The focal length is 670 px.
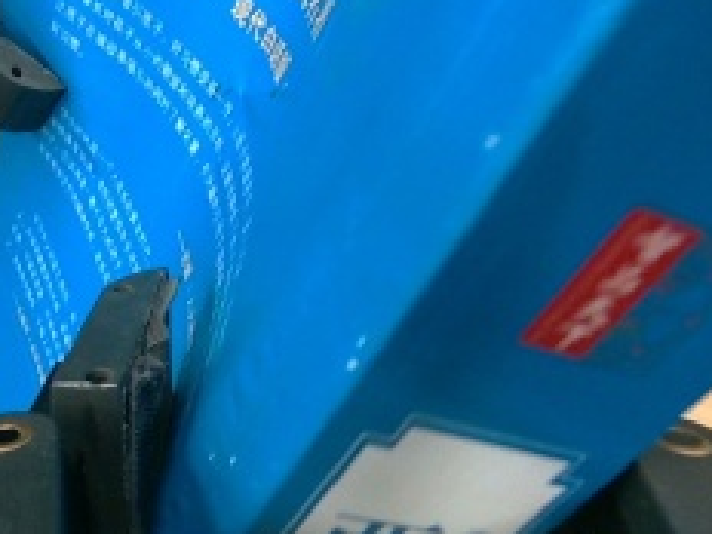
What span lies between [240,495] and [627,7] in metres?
0.048

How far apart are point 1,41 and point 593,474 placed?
0.154m

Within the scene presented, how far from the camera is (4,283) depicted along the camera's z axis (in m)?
0.174

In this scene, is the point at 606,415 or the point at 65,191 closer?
the point at 606,415

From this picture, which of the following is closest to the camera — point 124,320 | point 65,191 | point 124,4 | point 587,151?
point 587,151

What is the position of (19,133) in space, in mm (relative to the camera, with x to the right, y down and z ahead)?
(-93, -37, 173)

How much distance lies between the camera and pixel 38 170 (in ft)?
0.549

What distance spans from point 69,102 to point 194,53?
0.055 m

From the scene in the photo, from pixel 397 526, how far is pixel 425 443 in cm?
1.2

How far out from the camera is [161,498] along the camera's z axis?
7.2 centimetres

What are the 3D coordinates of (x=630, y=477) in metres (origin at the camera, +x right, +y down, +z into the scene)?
(0.026, 0.020, 0.068)

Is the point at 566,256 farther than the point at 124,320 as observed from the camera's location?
No

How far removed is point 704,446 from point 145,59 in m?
0.116

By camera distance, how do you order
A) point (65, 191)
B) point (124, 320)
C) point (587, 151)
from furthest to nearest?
1. point (65, 191)
2. point (124, 320)
3. point (587, 151)

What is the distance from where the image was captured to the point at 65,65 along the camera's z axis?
15.5 cm

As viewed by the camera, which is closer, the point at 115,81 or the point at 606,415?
the point at 606,415

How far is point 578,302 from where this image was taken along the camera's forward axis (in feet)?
0.169

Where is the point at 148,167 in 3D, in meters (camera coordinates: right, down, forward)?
(-0.043, -0.021, 0.132)

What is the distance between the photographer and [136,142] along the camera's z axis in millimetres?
137

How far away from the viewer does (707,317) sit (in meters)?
0.055

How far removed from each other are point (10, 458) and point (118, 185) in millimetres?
92

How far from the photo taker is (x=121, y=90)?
14.0 centimetres

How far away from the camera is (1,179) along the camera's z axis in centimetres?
18.1
